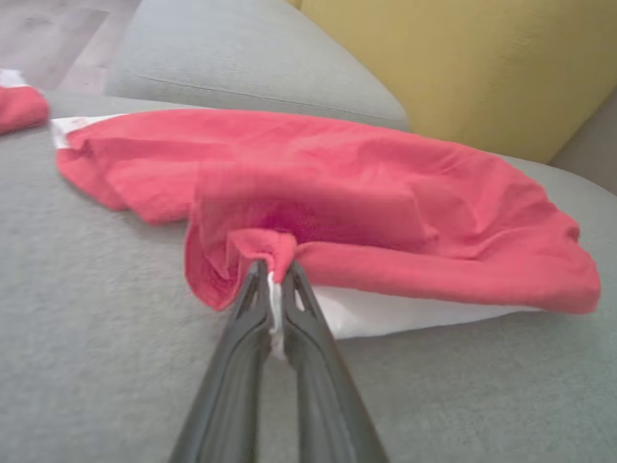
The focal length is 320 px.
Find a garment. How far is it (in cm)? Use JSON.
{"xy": [406, 216], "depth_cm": 16.1}
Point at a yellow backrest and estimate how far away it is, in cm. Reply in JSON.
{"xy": [500, 67], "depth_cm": 51.7}
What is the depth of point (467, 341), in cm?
18.3
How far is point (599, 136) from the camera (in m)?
0.616
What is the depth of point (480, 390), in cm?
16.4
